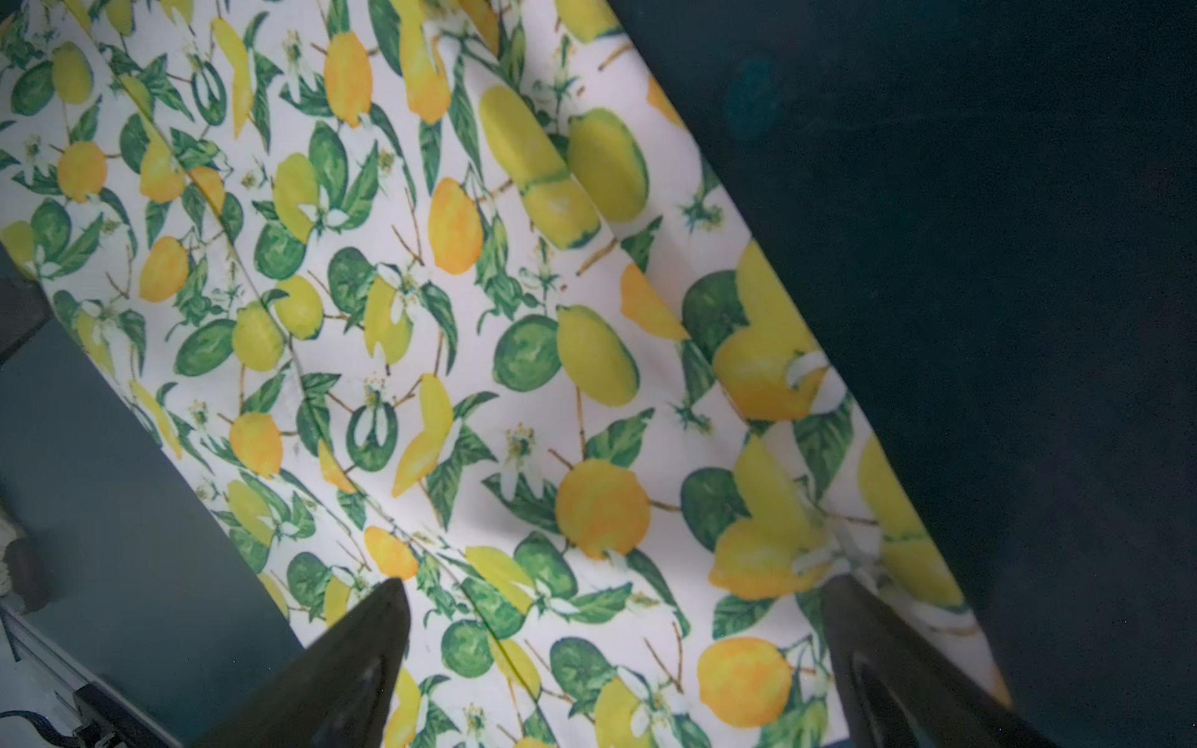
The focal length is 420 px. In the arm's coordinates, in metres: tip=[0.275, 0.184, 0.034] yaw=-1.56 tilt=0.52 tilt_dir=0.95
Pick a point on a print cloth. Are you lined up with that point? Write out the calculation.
Print cloth: pixel (517, 324)
Going straight down, the gripper lands at: (624, 572)
Error right in the picture ≈ -0.029 m
Error up in the picture ≈ 0.057 m
Picture right, in the arm's axes = (cos(yaw), sin(yaw)) = (cos(-1.56), sin(-1.56)) = (0.011, -1.000)
Picture up, in the arm's axes = (-sin(yaw), cos(yaw)) = (1.000, 0.011)
Move = error right × picture right + error up × picture up = -0.029 × (0.011, -1.000) + 0.057 × (1.000, 0.011) = (0.057, 0.030) m
New position = tip + move = (0.275, 0.184) + (0.057, 0.030) = (0.332, 0.214) m
Length of the move = √(0.057² + 0.030²) = 0.064 m
Lined up (within 0.02 m)? 0.064 ≥ 0.02, so no
